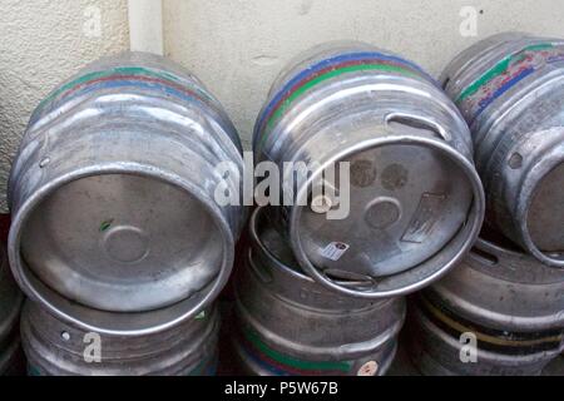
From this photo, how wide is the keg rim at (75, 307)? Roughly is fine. 0.4 metres or so.
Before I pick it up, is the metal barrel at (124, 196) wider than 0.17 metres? yes
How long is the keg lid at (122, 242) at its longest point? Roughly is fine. It measures roughly 0.4 metres.
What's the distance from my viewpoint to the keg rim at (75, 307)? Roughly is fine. About 1.6 metres from the camera.
